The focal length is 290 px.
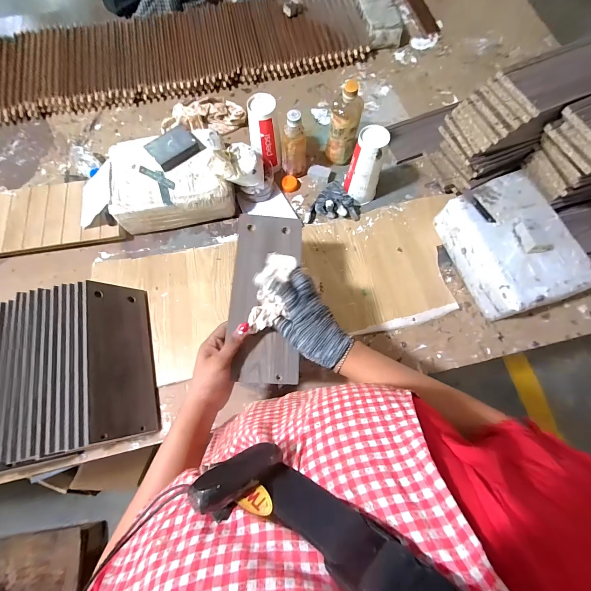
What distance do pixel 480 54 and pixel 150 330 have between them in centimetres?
129.2

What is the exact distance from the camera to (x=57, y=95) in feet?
2.693

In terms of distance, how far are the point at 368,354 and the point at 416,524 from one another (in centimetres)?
26.0

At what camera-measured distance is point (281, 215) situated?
2.409 feet

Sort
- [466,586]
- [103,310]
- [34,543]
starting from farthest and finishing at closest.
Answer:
1. [34,543]
2. [103,310]
3. [466,586]

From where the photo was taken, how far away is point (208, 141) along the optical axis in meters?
0.688

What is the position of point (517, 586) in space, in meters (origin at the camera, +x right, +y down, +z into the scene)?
(0.104, 0.136, 0.136)

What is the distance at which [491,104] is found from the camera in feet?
1.828

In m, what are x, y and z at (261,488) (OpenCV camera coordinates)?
(-0.023, 0.133, 0.199)

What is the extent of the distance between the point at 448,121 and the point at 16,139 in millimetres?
1150

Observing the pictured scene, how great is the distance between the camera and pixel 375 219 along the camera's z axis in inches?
28.63

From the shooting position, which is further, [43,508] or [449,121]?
[43,508]

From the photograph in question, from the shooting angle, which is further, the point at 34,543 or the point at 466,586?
the point at 34,543

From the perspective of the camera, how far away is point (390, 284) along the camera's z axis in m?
0.660

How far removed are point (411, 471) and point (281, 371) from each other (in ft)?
0.887

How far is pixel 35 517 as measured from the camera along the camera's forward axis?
130.1cm

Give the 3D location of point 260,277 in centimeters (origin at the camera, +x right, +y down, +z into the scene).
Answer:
(-5.1, -2.6, 41.7)

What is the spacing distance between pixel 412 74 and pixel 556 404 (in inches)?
69.17

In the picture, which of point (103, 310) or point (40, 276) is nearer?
point (103, 310)

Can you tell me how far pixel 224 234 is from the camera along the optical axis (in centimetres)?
72.2

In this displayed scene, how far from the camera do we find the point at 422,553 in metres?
0.156

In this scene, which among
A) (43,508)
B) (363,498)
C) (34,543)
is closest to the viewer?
(363,498)

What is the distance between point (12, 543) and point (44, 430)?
1.400 m
